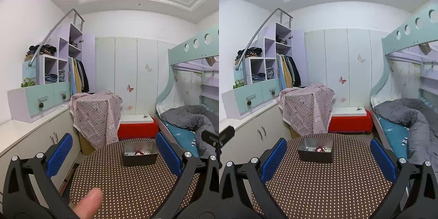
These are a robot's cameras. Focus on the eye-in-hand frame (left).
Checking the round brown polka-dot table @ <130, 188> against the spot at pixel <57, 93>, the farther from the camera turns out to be the spot at pixel <57, 93>.
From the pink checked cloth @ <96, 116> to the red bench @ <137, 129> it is 77.0 centimeters.
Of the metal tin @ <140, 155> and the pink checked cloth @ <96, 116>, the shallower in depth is the metal tin.
